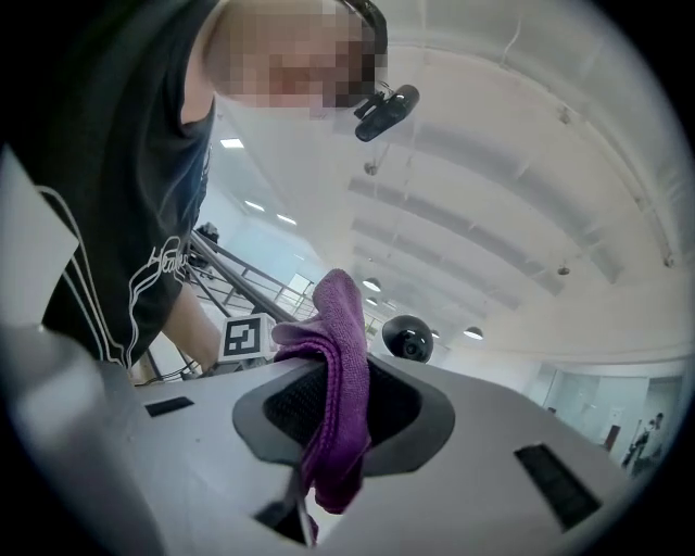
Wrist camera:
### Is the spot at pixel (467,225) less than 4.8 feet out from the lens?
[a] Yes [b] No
b

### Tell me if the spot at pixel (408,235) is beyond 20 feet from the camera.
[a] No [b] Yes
a

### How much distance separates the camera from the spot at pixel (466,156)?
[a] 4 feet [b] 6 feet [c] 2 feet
b

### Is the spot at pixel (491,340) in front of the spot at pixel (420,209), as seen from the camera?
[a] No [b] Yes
a

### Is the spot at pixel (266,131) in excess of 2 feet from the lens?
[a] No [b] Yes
b

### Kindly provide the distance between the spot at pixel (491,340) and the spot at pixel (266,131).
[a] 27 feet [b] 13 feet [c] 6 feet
a

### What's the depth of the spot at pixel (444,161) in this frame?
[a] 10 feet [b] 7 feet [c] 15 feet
b

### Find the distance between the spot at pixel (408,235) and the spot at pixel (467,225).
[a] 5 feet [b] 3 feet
a

